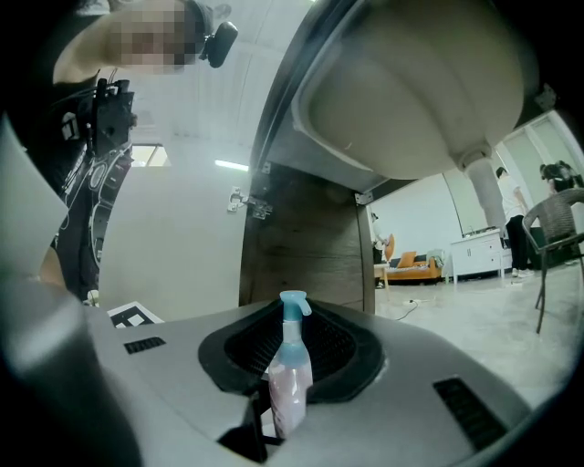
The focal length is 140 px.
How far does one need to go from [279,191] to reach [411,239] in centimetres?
389.1

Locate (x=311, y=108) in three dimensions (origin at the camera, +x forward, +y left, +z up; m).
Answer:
(0.206, -0.035, 0.236)

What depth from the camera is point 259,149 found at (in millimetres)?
251

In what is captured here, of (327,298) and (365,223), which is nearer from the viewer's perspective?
(327,298)

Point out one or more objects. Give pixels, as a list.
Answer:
- blue-nozzled pump bottle (290, 370)

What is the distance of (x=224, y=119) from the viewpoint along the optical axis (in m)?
1.905

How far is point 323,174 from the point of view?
43.9 cm

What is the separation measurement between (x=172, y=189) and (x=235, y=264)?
0.745ft

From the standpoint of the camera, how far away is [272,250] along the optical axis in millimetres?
326

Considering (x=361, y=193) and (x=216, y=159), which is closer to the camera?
(x=216, y=159)

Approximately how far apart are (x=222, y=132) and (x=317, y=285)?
3.140 metres

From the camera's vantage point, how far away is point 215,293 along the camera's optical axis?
0.237 meters

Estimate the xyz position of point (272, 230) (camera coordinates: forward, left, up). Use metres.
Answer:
(0.337, 0.051, 0.008)

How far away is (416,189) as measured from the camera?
2.764 meters

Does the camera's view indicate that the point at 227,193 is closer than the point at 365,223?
Yes

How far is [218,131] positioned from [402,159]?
123.66 inches

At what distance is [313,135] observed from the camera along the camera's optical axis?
28.2cm

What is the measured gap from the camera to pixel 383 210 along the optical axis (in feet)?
11.995
